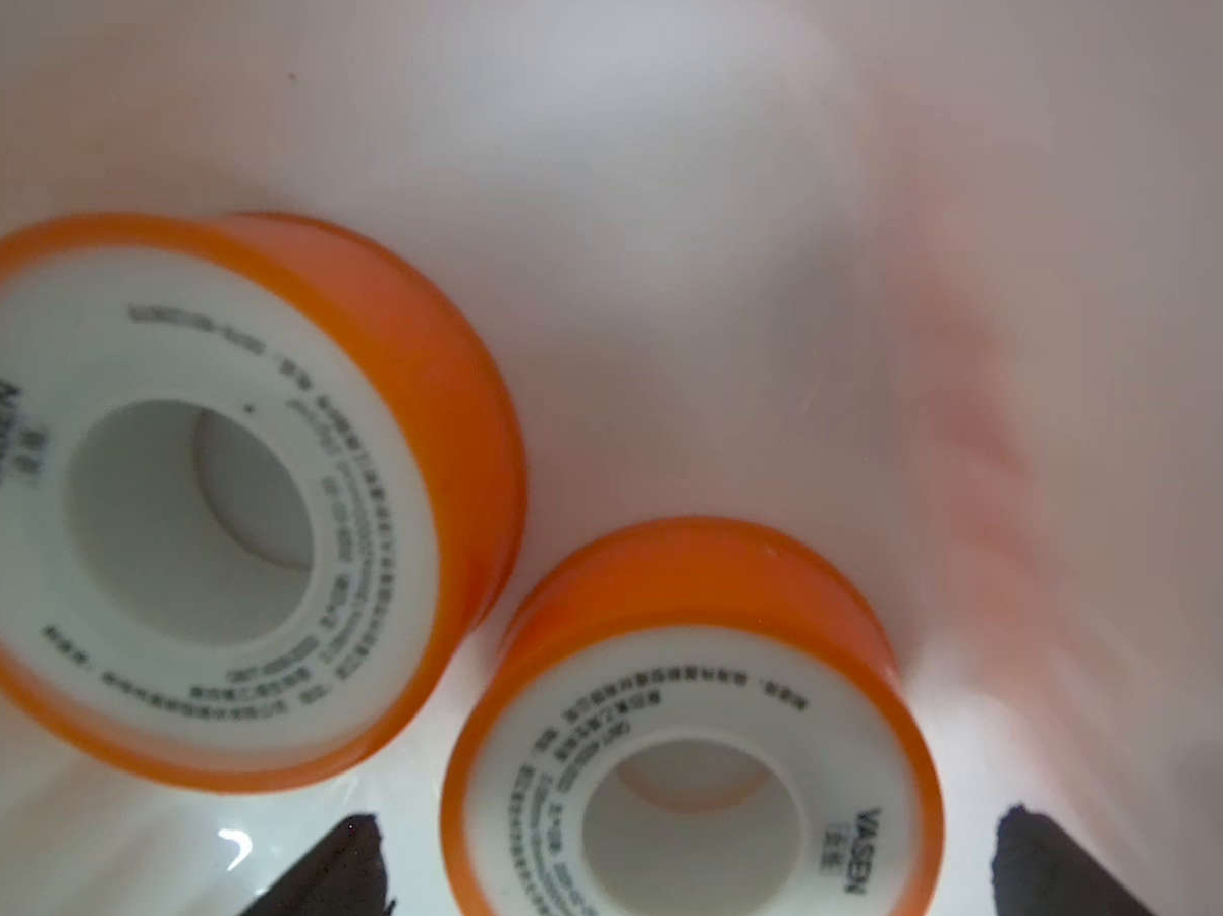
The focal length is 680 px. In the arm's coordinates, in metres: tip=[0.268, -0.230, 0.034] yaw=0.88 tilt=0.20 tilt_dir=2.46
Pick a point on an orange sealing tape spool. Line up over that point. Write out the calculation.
Orange sealing tape spool: at (204, 460)
Going straight down, the gripper lands at: (714, 850)
Error right in the image: about -0.072 m
Error up in the image: about 0.049 m
Image right, in the arm's axes = (cos(yaw), sin(yaw)) = (cos(0.88), sin(0.88)) = (0.637, 0.771)
Image up, in the arm's axes = (-sin(yaw), cos(yaw)) = (-0.771, 0.637)
Move = error right * image right + error up * image up = -0.072 * (0.637, 0.771) + 0.049 * (-0.771, 0.637) = (-0.084, -0.024) m
Target = tip + move = (0.268, -0.230) + (-0.084, -0.024) = (0.184, -0.254) m
Length of the move = sqrt((-0.084)^2 + (-0.024)^2) = 0.087 m
Lined up to begin with (within 0.02 m)? 0.087 >= 0.02, so no
